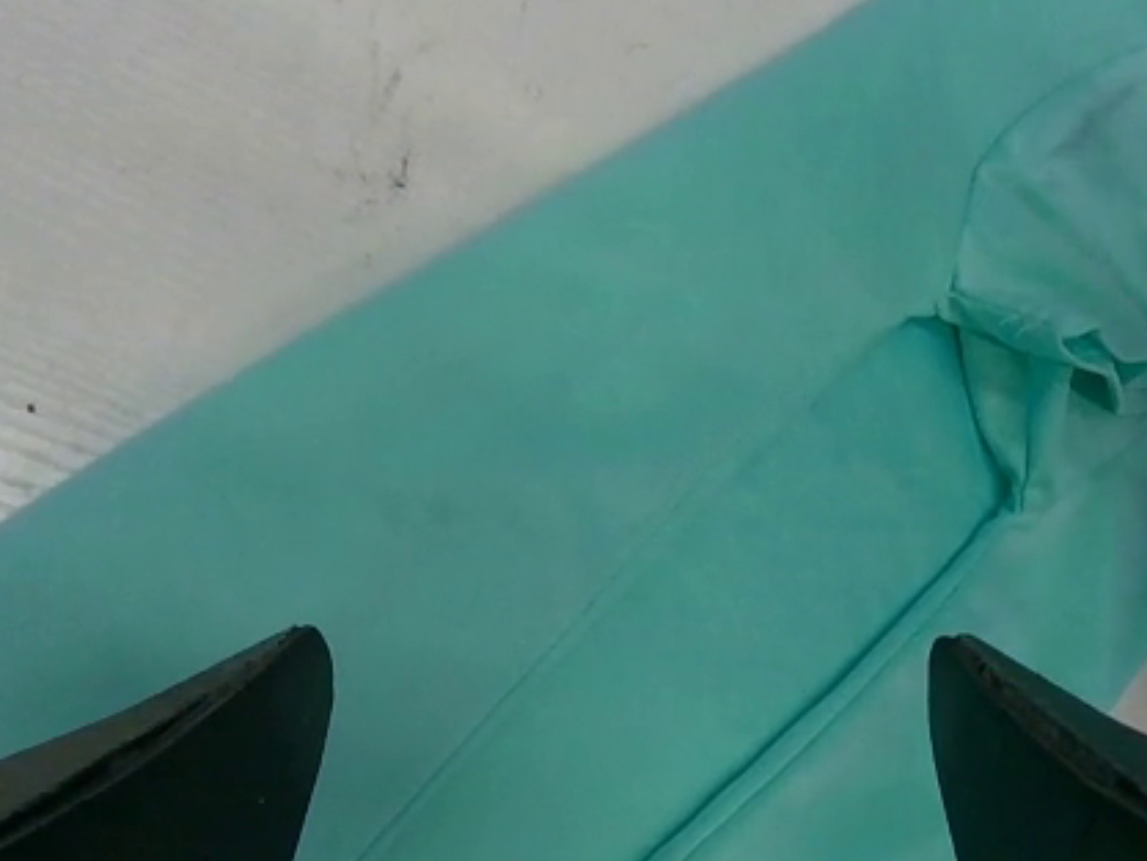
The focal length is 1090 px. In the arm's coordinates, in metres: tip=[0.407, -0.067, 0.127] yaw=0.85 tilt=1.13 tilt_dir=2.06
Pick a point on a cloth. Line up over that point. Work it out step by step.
Cloth: pixel (884, 358)
Spot straight below the gripper: (351, 654)
Gap right in the image ≈ 0.166 m
Gap up in the image ≈ 0.095 m
Image right, in the arm's axes = (cos(yaw), sin(yaw)) = (cos(0.85), sin(0.85)) = (0.660, 0.751)
Image up, in the arm's axes = (-sin(yaw), cos(yaw)) = (-0.751, 0.660)
Move = gap right · image right + gap up · image up = 0.166 · (0.660, 0.751) + 0.095 · (-0.751, 0.660) = (0.038, 0.187) m
New position = tip + move = (0.407, -0.067) + (0.038, 0.187) = (0.445, 0.120) m
Length of the move = √(0.038² + 0.187²) = 0.191 m
Lined up to begin with (within 0.02 m)? 0.191 ≥ 0.02, so no
